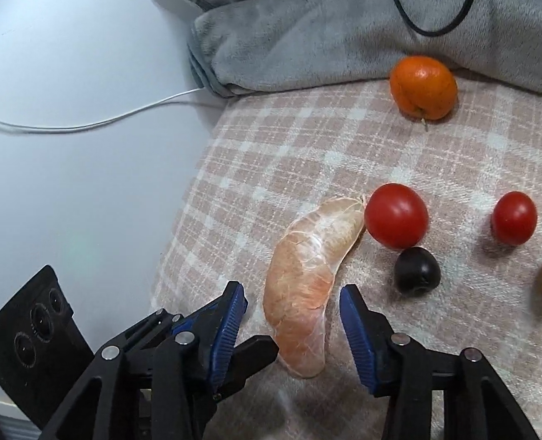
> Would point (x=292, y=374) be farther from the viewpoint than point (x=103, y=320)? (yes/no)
No.
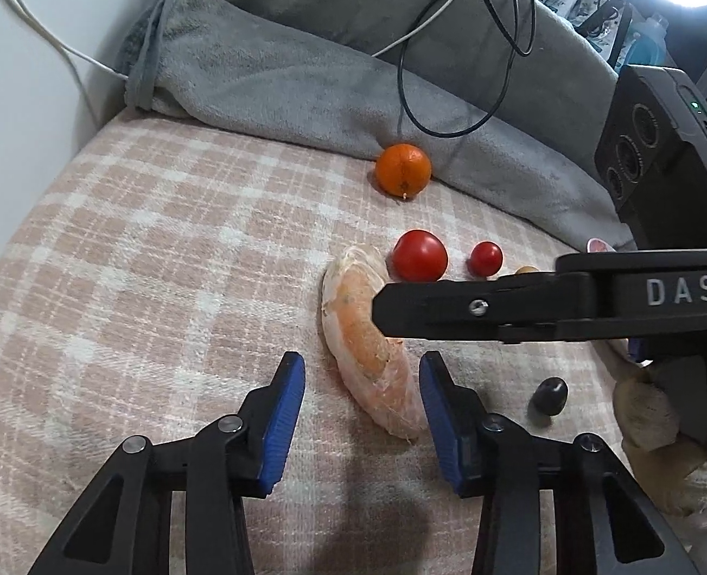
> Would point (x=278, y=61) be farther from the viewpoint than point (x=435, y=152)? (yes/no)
No.
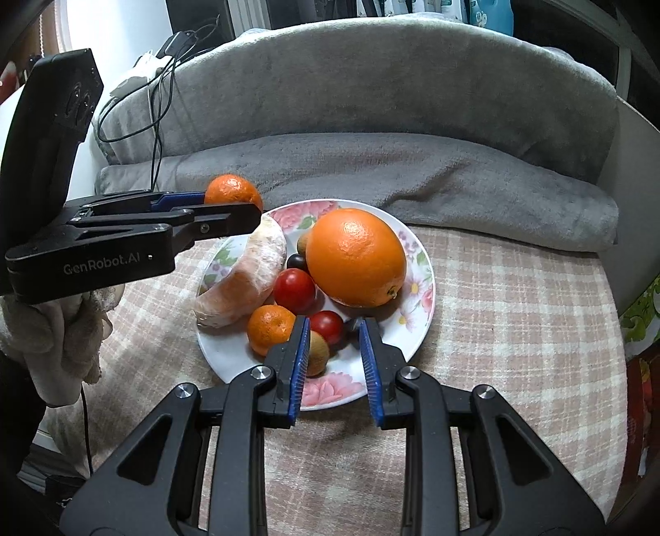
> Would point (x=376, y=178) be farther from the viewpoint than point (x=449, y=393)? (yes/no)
Yes.
